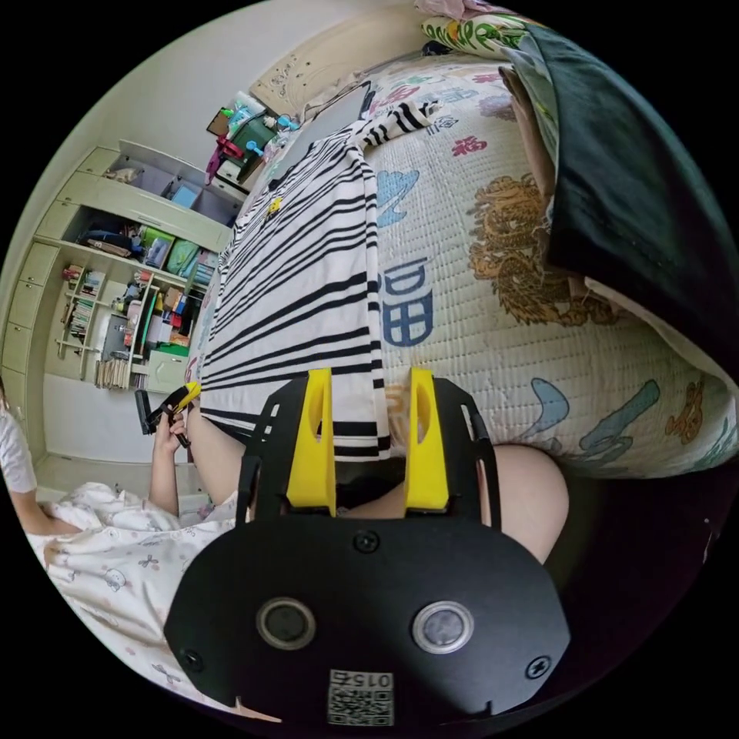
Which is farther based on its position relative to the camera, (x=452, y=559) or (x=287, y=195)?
(x=287, y=195)

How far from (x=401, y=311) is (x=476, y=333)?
7.8cm

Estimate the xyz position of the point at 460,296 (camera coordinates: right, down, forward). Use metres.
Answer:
(0.082, -0.067, 0.175)

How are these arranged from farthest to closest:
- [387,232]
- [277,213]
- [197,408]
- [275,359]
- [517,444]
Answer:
1. [197,408]
2. [277,213]
3. [275,359]
4. [387,232]
5. [517,444]

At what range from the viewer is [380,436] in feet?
0.654

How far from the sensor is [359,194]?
0.266 m

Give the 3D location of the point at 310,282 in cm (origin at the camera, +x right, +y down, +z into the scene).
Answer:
(-7.7, -12.1, 27.2)

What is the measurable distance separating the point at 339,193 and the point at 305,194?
5.52 inches

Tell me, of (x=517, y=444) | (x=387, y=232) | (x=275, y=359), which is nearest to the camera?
(x=517, y=444)

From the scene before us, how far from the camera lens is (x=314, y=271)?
0.273 metres

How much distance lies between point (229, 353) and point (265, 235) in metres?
0.293

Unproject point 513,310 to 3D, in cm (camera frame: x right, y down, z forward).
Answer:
(11.7, -4.9, 14.7)

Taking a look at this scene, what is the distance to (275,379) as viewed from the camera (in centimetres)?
28.3

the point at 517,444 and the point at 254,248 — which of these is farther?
the point at 254,248

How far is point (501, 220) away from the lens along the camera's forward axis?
0.155 metres

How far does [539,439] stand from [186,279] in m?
3.036

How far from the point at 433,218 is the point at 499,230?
0.257 ft

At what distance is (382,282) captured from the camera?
228 millimetres

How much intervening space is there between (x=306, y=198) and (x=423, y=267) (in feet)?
1.109

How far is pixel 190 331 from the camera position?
218.5cm

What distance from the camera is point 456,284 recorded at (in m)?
0.179

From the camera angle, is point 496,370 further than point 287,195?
No

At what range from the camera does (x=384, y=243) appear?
0.764 feet
